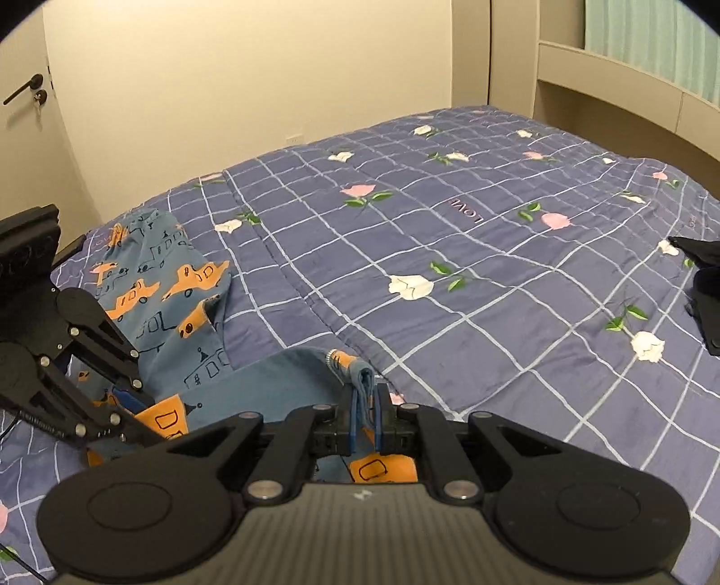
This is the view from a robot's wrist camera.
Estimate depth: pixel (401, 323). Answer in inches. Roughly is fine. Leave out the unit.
12

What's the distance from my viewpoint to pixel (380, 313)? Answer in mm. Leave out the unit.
310

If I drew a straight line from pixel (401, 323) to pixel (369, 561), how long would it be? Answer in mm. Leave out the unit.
260

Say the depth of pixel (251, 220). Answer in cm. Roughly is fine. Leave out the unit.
46

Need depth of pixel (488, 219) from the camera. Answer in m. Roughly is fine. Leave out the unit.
0.43

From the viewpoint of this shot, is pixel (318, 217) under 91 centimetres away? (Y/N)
Y

